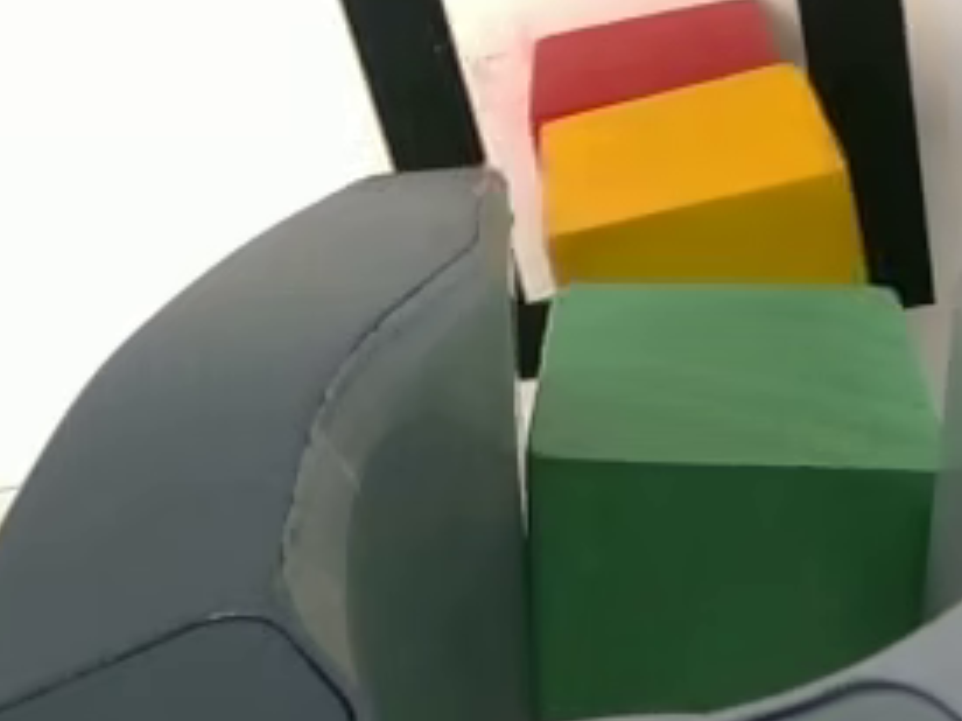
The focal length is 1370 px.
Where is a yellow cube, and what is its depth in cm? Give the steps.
Pixel: (711, 180)
Opposite edges: (543, 175), (844, 175)
Size in the image = 844 − 543 = 301 px
True size ≈ 4.2 cm
Distance = focal length × true size / size in the image = 1370 × 4.2 / 301 = 19.1 cm
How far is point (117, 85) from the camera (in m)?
0.256
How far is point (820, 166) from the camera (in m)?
0.176
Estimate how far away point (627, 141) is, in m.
0.195
